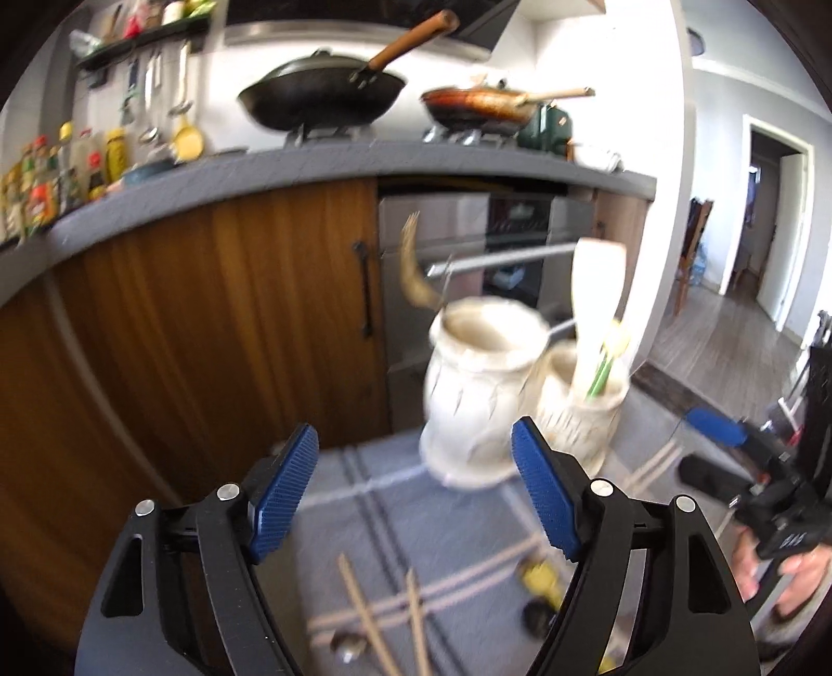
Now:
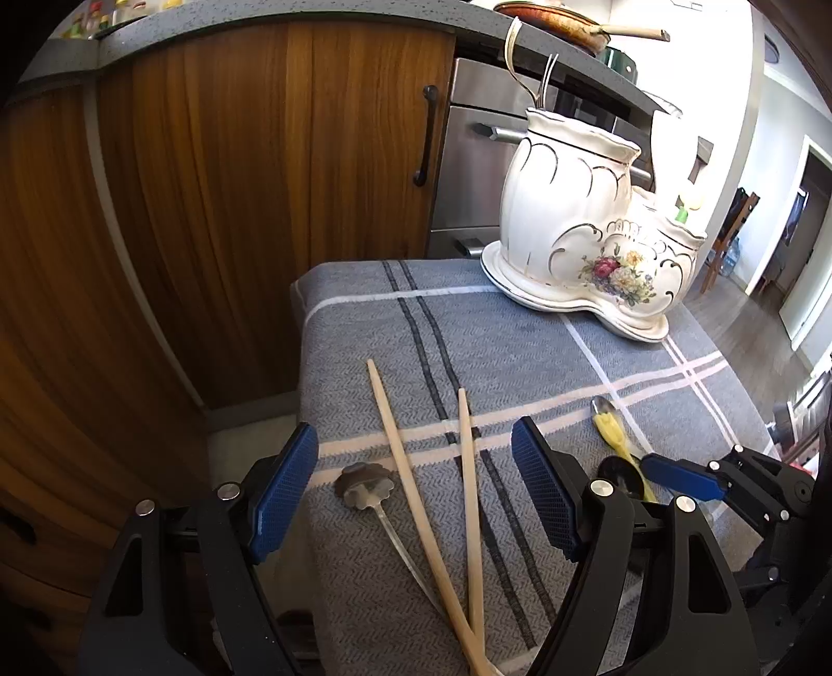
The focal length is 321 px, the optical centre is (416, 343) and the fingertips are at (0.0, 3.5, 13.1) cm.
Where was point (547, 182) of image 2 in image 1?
[454, 410]
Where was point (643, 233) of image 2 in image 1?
[556, 417]
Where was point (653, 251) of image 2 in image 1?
[569, 426]
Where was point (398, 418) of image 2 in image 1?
[365, 596]
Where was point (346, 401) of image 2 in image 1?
[328, 586]
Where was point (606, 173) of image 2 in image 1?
[506, 396]
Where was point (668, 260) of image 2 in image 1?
[585, 428]
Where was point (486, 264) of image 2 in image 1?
[424, 449]
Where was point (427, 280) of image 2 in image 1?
[377, 469]
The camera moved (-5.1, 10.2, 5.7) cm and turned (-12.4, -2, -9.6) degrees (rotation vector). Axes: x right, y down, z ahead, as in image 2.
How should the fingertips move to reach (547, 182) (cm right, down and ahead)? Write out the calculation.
Same point in image 1: (454, 410)
Lens distortion: too large to triangulate
Depth ≈ 16.9 cm
Right of the camera ≈ 8.1 cm
Down from the camera ≈ -10.0 cm
From the fingertips = (right, down, depth) − fingertips = (8.1, -10.0, 16.9) − (0.0, 3.5, 13.1) = (8.1, -13.5, 3.8) cm
Would the fingertips close on that exact spot? no
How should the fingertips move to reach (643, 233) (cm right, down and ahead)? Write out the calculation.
Same point in image 1: (556, 417)
Lens distortion: too large to triangulate
Depth ≈ 17.2 cm
Right of the camera ≈ 15.8 cm
Down from the camera ≈ -7.7 cm
From the fingertips = (right, down, depth) − fingertips = (15.8, -7.7, 17.2) − (0.0, 3.5, 13.1) = (15.8, -11.2, 4.1) cm
Would the fingertips close on that exact spot? no
